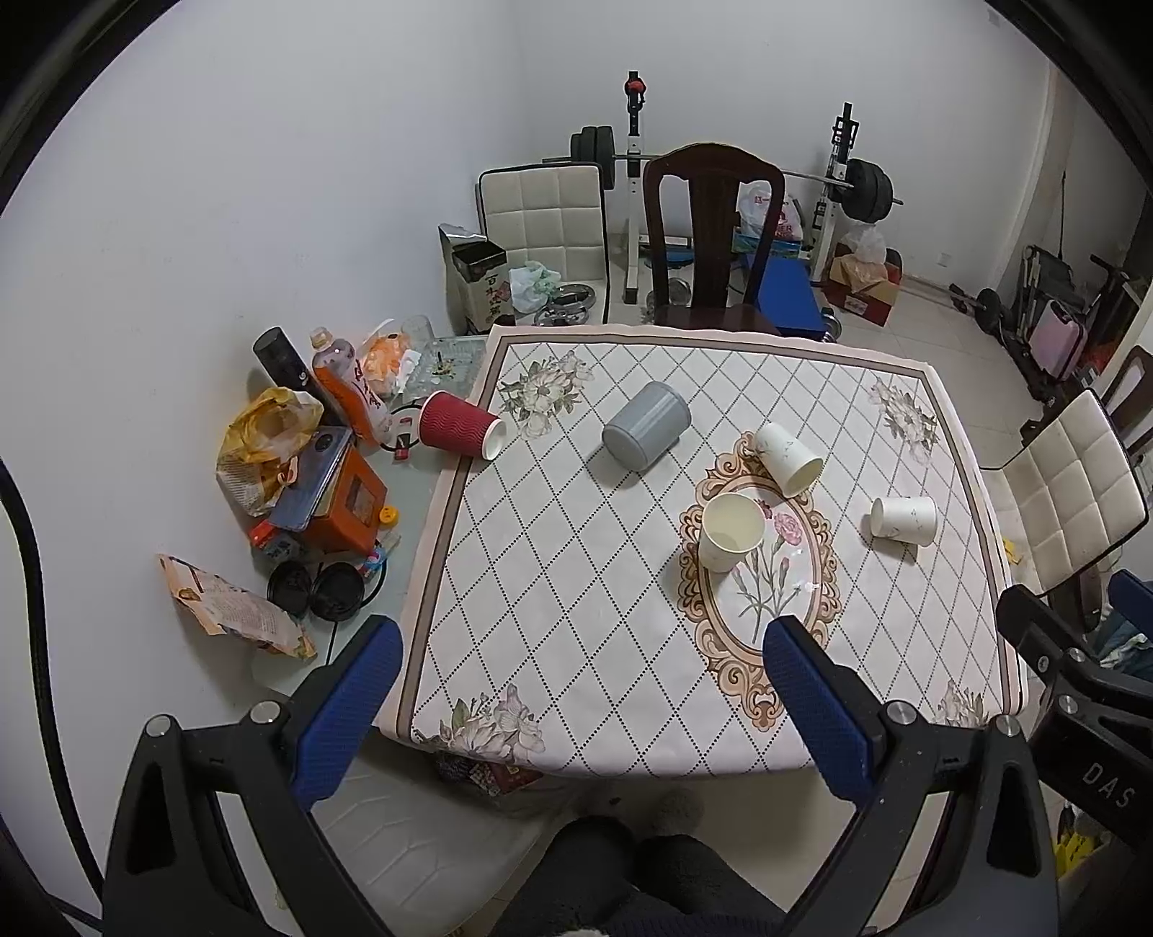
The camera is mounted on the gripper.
the red cup at pixel (454, 424) longest visible dimension (m): 0.133
farther from viewpoint the red cup at pixel (454, 424) vs the floral oval medallion: red cup
the red cup at pixel (454, 424) width across (m): 0.070
the grey cup at pixel (654, 418)_width (m): 0.080
the grey cup at pixel (654, 418) estimated length (m): 0.120
far object the white cup at pixel (730, 522) vs the grey cup at pixel (654, 418): grey cup
